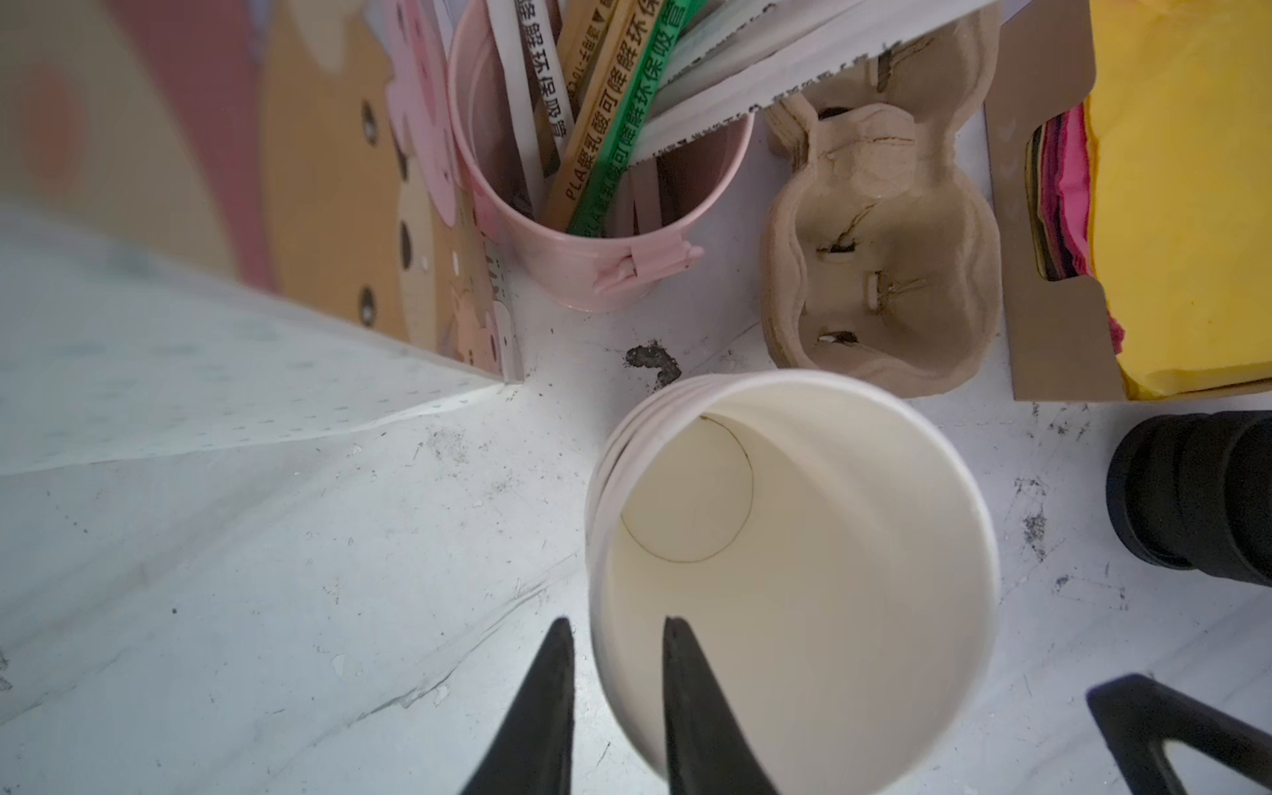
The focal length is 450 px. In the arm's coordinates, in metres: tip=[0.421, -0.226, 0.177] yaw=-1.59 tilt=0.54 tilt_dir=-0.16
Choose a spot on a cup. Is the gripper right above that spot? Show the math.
Cup: pixel (593, 274)
Where the gripper would land: (619, 650)
Error right in the image ≈ -0.003 m
Error up in the image ≈ 0.097 m
Image right, in the arm's axes = (cos(yaw), sin(yaw)) = (cos(-1.59), sin(-1.59)) = (-0.019, -1.000)
Image up, in the arm's axes = (-sin(yaw), cos(yaw)) = (1.000, -0.019)
Move = error right * image right + error up * image up = -0.003 * (-0.019, -1.000) + 0.097 * (1.000, -0.019) = (0.097, 0.001) m
Goal = tip + move = (0.421, -0.226) + (0.097, 0.001) = (0.518, -0.225) m
Length of the move = sqrt(0.097^2 + 0.001^2) = 0.097 m
Lined up (within 0.02 m)? 0.097 >= 0.02, so no
